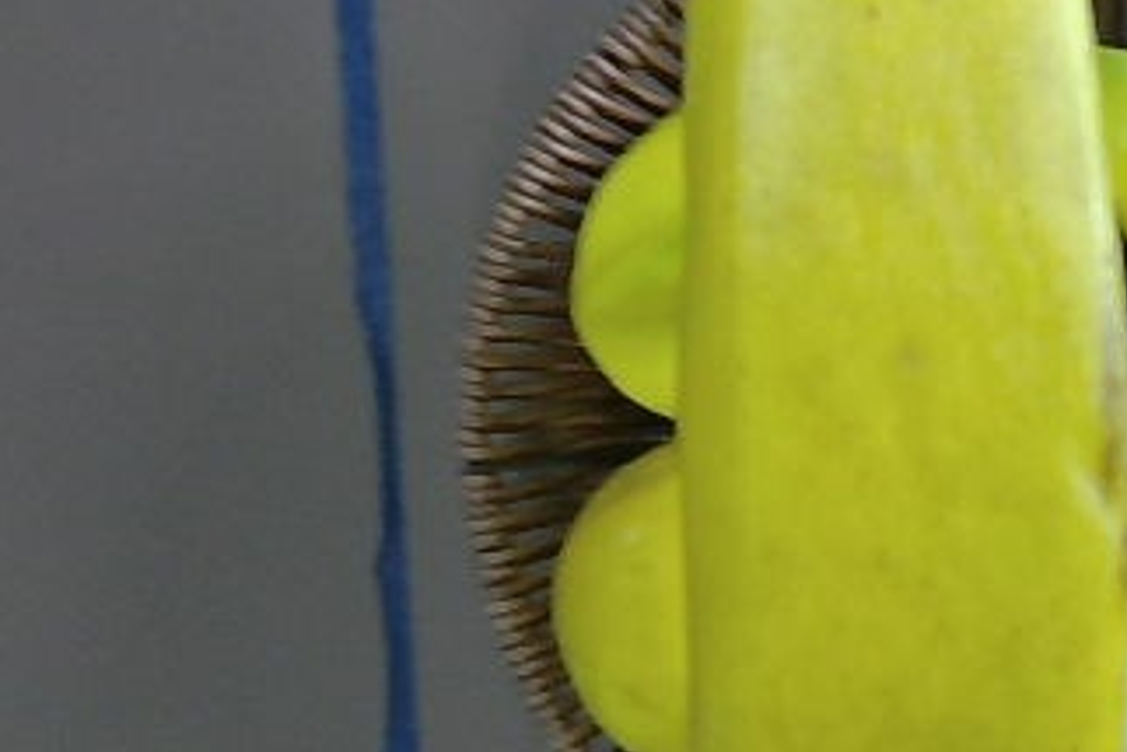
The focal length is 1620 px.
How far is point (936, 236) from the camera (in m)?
0.106
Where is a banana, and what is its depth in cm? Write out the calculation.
Position in the image: (904, 323)
Edge pixels: (684, 290), (1121, 290)
Size in pixels = 1121 − 684 = 437 px
Physical size ≈ 3.0 cm
Distance from the camera = focal length × physical size ÷ size in pixels = 1620 × 3.0 ÷ 437 = 11.1 cm
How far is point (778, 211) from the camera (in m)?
0.109
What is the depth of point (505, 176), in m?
0.379
